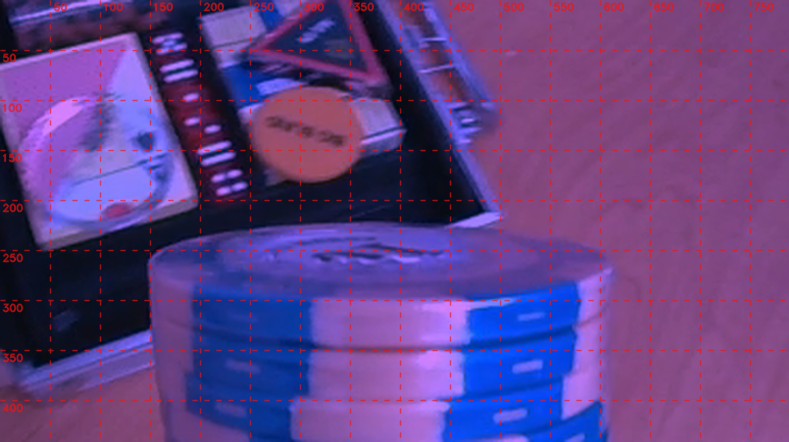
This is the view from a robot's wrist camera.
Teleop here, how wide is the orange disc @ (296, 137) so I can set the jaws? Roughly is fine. 50 mm
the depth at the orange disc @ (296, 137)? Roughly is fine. 362 mm
